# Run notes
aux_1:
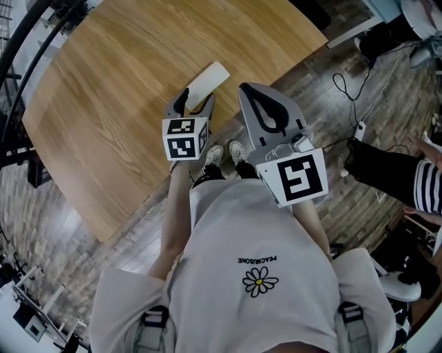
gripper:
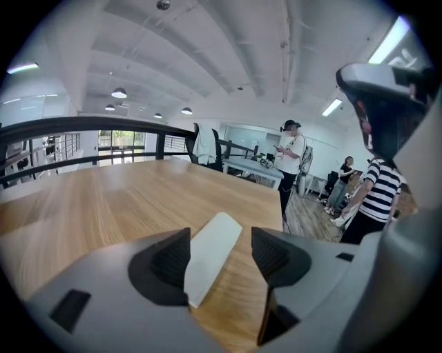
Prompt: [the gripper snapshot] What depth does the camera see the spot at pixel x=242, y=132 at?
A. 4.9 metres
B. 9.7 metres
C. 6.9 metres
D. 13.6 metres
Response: A

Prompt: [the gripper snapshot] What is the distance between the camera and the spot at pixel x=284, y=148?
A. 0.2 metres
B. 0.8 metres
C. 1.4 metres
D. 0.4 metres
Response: C

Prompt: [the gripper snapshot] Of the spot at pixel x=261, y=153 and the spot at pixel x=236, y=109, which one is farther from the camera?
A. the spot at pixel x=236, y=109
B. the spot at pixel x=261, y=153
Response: A

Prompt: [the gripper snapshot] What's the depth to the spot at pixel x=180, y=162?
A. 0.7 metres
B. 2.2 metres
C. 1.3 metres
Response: A

